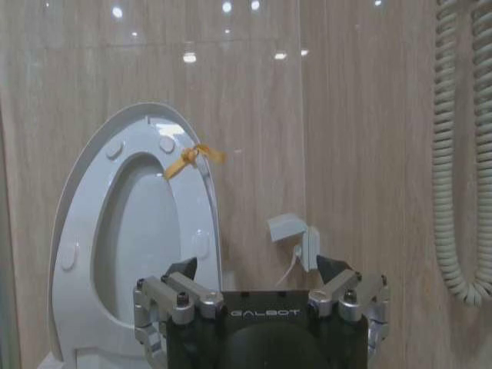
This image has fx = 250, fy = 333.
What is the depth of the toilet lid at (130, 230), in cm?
58.8
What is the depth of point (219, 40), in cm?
89.8
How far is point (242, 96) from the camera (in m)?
0.912
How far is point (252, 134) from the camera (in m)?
0.920
